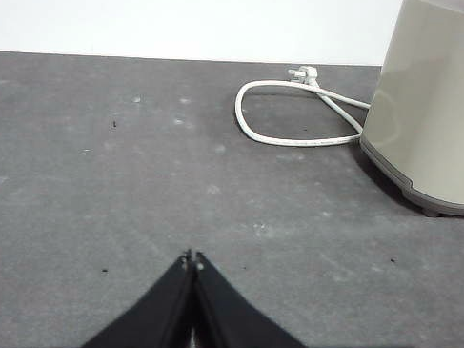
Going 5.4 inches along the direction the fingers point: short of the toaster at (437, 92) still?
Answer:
Yes.
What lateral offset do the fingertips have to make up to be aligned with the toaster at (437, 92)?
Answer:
7.8 inches to the right, roughly.
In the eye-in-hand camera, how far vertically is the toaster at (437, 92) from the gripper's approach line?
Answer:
Nudge it 0.5 inches up.
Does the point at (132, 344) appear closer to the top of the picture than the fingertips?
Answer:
No.
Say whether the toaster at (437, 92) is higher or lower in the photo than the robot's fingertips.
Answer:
The toaster at (437, 92) is higher in the photo.
